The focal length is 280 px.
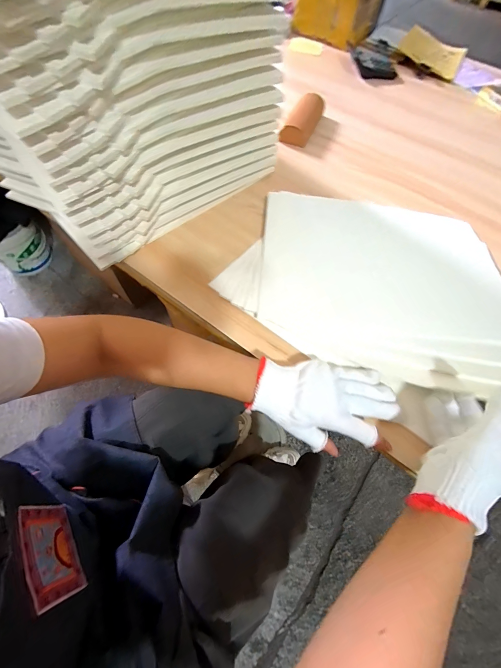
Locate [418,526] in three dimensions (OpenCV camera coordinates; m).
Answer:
(0.144, 0.165, 0.240)

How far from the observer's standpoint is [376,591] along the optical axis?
0.225 m

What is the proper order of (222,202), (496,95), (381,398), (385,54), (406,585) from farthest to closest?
(385,54) → (496,95) → (222,202) → (381,398) → (406,585)

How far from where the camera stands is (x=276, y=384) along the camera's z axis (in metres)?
0.321

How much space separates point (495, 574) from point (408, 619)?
1.290m

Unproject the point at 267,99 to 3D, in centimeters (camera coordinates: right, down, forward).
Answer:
(2.6, -36.1, 43.0)

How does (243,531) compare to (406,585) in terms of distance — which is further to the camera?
(243,531)

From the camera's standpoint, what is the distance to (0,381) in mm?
233

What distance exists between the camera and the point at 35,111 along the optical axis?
250 millimetres

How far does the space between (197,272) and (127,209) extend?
127 millimetres

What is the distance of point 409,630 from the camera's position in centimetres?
19.9

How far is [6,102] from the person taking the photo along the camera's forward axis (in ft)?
0.769

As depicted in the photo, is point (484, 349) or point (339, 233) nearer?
point (484, 349)

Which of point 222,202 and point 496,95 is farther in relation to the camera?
point 496,95

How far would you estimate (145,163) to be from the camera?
0.364 m

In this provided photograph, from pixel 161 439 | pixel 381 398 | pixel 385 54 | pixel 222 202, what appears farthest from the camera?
pixel 385 54

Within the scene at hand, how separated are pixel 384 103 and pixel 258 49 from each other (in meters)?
0.571

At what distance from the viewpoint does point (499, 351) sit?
1.210 feet

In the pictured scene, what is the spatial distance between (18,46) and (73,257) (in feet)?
4.989

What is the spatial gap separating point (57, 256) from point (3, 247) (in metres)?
0.254

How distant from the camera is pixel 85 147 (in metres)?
0.296

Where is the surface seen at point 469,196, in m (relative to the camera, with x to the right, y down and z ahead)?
(0.447, -0.280, 0.571)

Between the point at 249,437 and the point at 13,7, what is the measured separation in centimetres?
92.9
